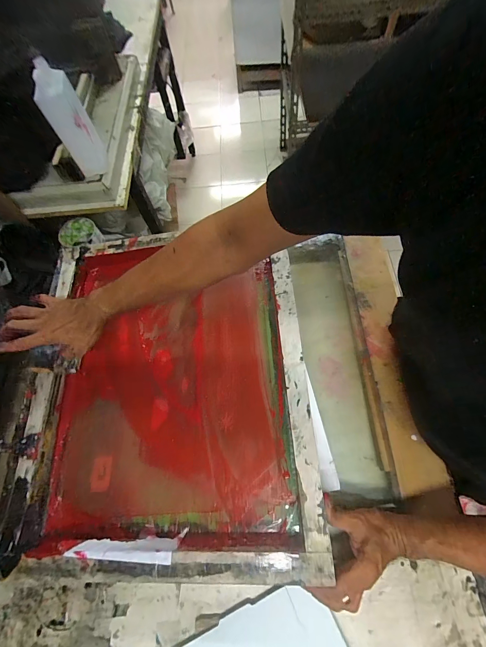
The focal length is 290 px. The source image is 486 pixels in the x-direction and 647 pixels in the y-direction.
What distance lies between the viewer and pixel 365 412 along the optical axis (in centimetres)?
51.6

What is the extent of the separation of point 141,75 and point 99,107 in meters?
0.256

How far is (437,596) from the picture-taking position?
15.08 inches

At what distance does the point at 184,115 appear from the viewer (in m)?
1.578

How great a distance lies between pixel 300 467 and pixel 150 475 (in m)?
0.233

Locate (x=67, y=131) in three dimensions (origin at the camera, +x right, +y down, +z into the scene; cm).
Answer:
(-40.2, -43.8, 65.6)

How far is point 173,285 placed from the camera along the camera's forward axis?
0.400 metres

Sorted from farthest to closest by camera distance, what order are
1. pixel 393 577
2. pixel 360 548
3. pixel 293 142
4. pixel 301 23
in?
pixel 293 142 → pixel 301 23 → pixel 393 577 → pixel 360 548

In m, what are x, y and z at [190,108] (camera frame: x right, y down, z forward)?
(-0.357, -1.473, 1.961)

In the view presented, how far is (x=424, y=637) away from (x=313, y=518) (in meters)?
0.219

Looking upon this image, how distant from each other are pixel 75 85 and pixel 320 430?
1.167 metres

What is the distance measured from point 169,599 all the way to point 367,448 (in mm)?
373

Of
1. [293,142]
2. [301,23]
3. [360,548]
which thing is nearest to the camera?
[360,548]

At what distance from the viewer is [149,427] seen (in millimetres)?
472

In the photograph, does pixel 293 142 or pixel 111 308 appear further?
pixel 293 142

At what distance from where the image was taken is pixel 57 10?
690 millimetres

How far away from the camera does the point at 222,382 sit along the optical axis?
0.481 metres

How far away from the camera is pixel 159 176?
1.097 meters

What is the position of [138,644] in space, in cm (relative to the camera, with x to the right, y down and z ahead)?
(-14.0, 43.0, 38.4)

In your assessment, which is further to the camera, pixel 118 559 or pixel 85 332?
pixel 85 332

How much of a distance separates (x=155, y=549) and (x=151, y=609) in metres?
0.105

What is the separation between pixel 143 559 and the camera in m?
0.364

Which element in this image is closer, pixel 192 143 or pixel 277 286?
pixel 277 286
